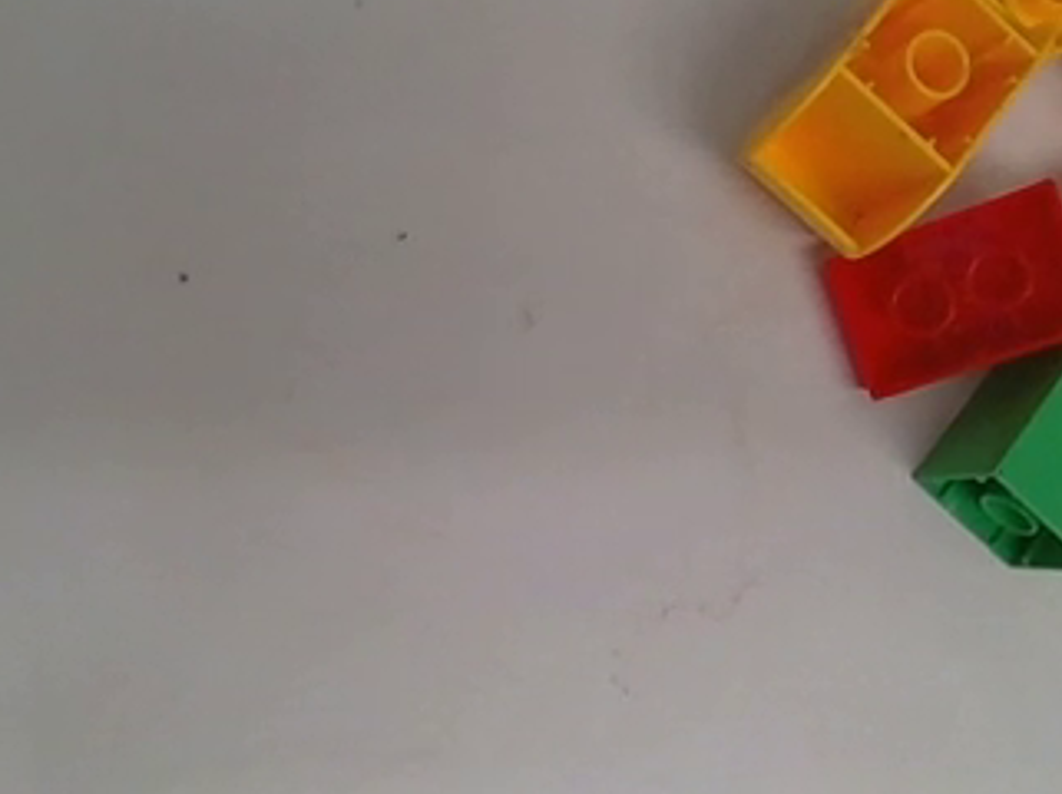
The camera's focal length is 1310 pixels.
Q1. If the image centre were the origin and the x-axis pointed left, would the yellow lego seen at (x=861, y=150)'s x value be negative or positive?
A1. Negative.

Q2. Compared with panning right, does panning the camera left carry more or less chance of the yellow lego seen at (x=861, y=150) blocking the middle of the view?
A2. Less.

